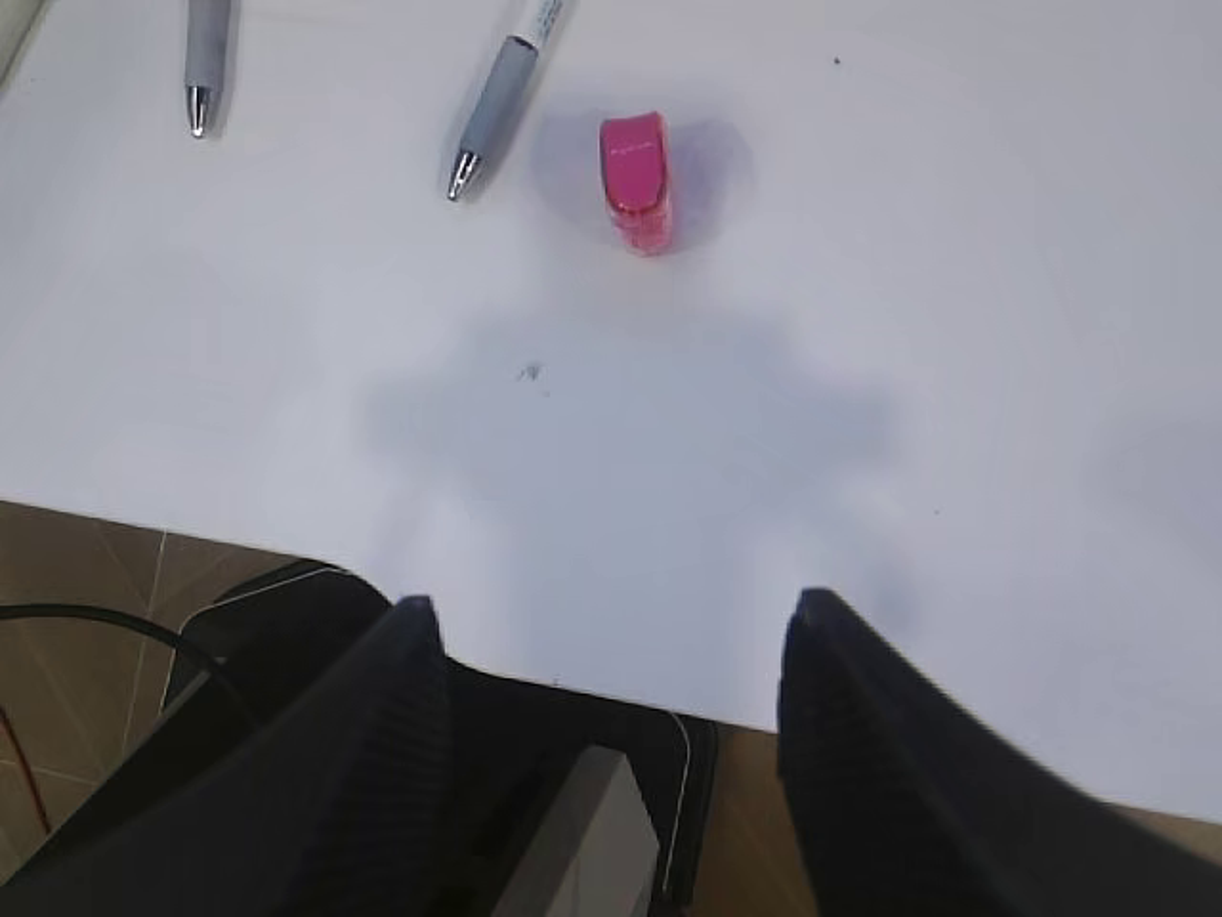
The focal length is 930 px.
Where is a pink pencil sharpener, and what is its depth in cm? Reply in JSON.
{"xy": [634, 161], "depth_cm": 27.2}
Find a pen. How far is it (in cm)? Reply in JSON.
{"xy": [506, 85], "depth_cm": 30.5}
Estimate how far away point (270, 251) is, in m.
0.321
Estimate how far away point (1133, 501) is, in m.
0.278
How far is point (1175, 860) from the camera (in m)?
0.065
